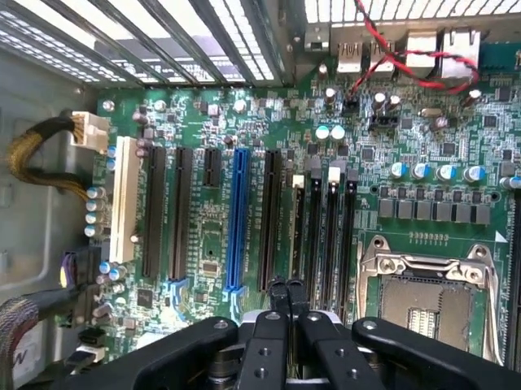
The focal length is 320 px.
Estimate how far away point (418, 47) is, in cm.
16.5
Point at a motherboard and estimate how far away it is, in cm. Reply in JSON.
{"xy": [371, 195], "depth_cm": 19.6}
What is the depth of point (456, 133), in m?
0.19
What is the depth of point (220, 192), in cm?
21.7
